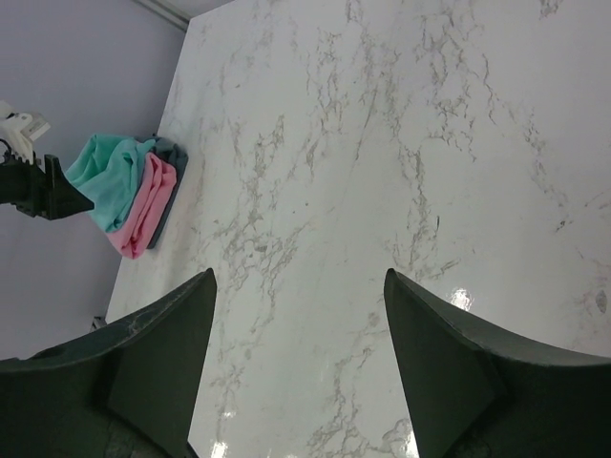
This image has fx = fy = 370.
### Looking at this photo, would you say point 562,246 is nearer to the camera than point 155,156? Write 1 for yes and 0 for no.
1

### Point 284,142 — depth? A rough figure will do. Reply in plain English.
I'd say 0.50 metres.

### What is the depth value of point 289,135? A rough figure will do. Reply in plain English.
Maybe 0.49 metres.

### Estimate how far from the lens point 542,312 is. A rough figure will do. Reply in plain English.
The depth is 0.26 metres.

### checking depth order, point 593,156 or point 204,304 nearer the camera? Reply in plain English.
Should be point 204,304.

### Point 284,142 is how far from point 562,246? A rough figure will do. Reply in plain English.
0.34 metres

### Straight-line distance, point 593,156 to point 155,156? A rough figure will do. Reply in plain English.
Best guess: 0.62 metres.

